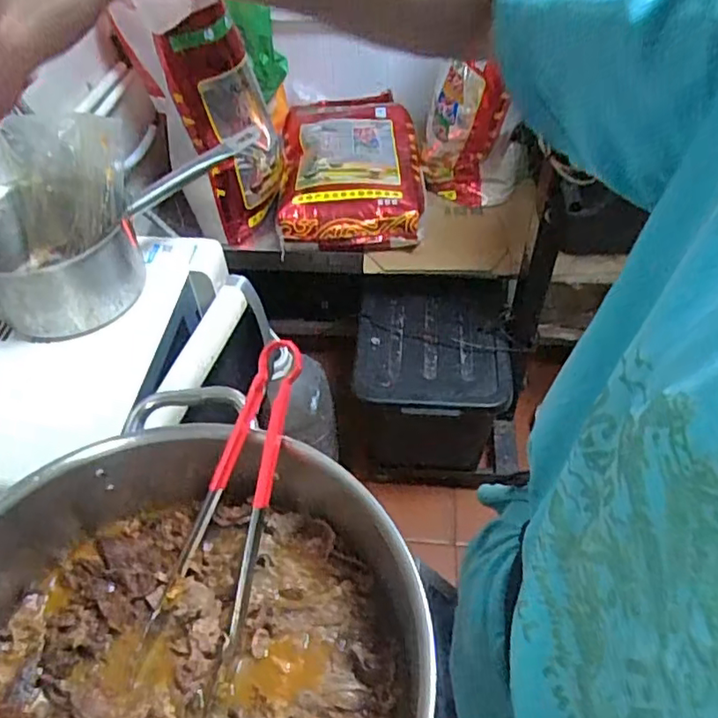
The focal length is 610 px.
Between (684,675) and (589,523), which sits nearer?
(684,675)

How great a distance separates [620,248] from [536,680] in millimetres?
1283

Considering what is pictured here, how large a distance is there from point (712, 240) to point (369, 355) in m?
1.165

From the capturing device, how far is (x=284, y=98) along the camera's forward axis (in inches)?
73.41

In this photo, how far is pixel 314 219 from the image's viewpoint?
1.479 metres

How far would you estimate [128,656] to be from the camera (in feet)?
1.609

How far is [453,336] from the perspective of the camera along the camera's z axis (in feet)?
4.892

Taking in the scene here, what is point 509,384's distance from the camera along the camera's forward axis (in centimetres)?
141.0

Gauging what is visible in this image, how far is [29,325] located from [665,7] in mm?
737

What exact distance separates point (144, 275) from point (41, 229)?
0.160 metres

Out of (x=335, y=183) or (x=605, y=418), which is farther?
(x=335, y=183)

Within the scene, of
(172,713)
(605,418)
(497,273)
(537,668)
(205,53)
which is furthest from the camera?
(497,273)

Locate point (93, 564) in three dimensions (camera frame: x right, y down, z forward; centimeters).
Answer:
(-23.7, 18.3, 54.2)

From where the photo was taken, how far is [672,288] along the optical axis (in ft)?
0.957

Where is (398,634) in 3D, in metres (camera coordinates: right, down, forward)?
(0.032, 0.220, 0.486)

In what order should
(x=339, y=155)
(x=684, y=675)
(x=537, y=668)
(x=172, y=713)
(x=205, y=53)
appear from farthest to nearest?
(x=339, y=155) → (x=205, y=53) → (x=172, y=713) → (x=537, y=668) → (x=684, y=675)

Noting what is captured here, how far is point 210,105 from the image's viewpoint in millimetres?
1358

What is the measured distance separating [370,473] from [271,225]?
2.349ft

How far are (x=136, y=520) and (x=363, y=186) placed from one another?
1.147 metres

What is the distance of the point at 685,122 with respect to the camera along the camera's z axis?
30.0cm

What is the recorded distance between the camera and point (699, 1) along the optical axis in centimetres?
27.9

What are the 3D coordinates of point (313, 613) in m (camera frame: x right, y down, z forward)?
(-0.038, 0.212, 0.507)
